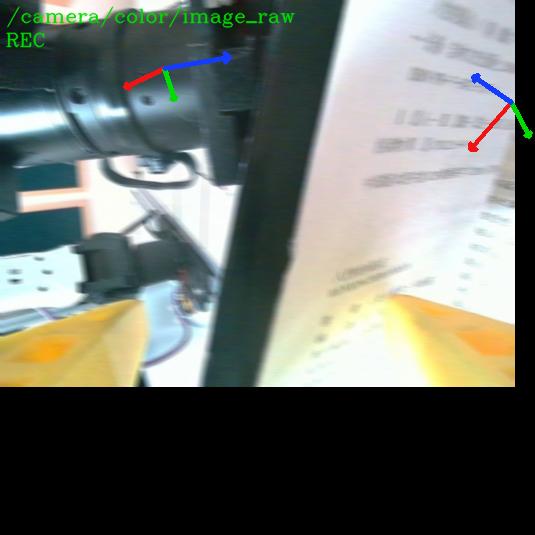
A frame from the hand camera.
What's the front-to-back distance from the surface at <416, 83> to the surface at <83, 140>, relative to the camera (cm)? About 5.6 centimeters.
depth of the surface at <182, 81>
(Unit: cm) About 11.0 centimeters.
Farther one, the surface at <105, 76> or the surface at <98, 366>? The surface at <105, 76>.
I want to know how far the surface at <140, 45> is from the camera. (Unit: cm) About 11.3 centimeters.
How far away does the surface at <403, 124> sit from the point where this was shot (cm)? About 7.3 centimeters.
